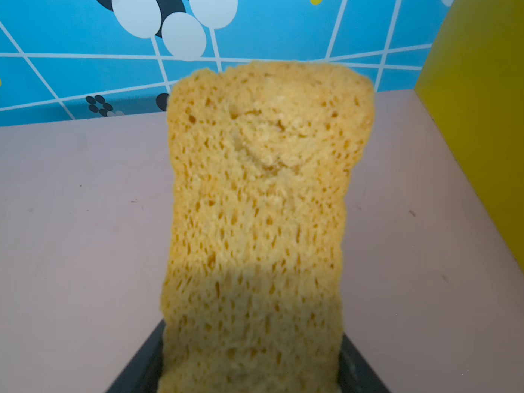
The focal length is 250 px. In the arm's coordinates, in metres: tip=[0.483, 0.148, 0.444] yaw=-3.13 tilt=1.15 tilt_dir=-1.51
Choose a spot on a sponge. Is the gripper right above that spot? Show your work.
Sponge: at (269, 125)
Spot straight below the gripper: (237, 332)
Gap right in the picture ≈ 0.016 m
Gap up in the picture ≈ 0.035 m
Picture right, in the arm's axes = (cos(yaw), sin(yaw)) = (cos(-3.13), sin(-3.13)) = (-1.000, -0.012)
Picture up, in the arm's axes = (-sin(yaw), cos(yaw)) = (0.012, -1.000)
Move = gap right × picture right + gap up × picture up = 0.016 × (-1.000, -0.012) + 0.035 × (0.012, -1.000) = (-0.016, -0.035) m
New position = tip + move = (0.483, 0.148) + (-0.016, -0.035) = (0.467, 0.113) m
Length of the move = √((-0.016)² + (-0.035)²) = 0.038 m
Lined up (within 0.02 m)? 0.038 ≥ 0.02, so no
